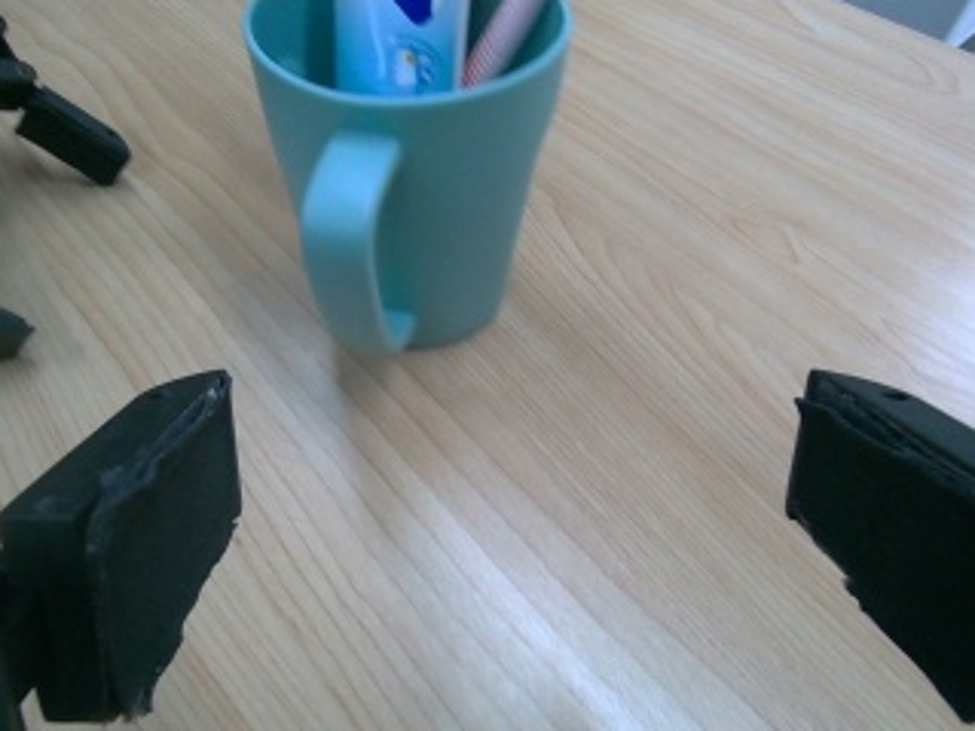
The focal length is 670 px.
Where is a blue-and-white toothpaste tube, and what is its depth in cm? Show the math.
Position in the image: (398, 35)
Endpoints: (337, 47), (466, 47)
Apparent span = 466 − 337 = 129 px
True span ≈ 3.6 cm
Distance from the camera = focal length × true span / apparent span = 670 × 3.6 / 129 = 18.7 cm
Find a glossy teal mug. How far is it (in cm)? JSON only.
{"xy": [408, 169], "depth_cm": 16.1}
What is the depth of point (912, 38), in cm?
36.8
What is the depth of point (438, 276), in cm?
19.8
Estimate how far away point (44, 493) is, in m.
0.062
